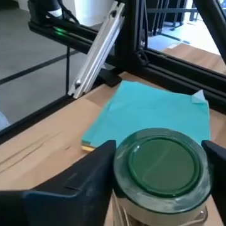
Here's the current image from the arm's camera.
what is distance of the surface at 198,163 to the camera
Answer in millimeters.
82

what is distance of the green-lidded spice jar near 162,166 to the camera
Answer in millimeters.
83

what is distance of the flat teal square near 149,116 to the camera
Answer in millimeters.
242

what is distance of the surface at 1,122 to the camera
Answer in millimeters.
443

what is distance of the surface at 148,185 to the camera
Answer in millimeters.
78

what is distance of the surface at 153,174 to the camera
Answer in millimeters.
81

